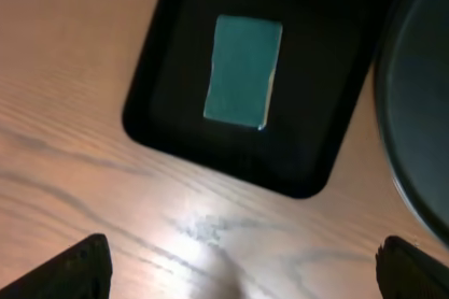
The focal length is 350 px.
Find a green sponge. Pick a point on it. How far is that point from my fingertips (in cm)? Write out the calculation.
Where the fingertips would meet: pixel (241, 254), depth ≈ 9.5 cm
Green sponge: pixel (242, 73), depth ≈ 31.6 cm
Ahead = object depth - fingertip depth = 31.6 - 9.5 = 22.1 cm
Right of the fingertips ≈ -0.1 cm
Down from the fingertips ≈ -8.5 cm
Total distance = √(ahead² + right² + down²) = √(22.1² + (-0.1)² + (-8.5)²) = 23.7 cm
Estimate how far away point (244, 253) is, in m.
0.339
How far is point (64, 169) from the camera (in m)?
0.346
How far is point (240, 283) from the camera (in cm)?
34.2
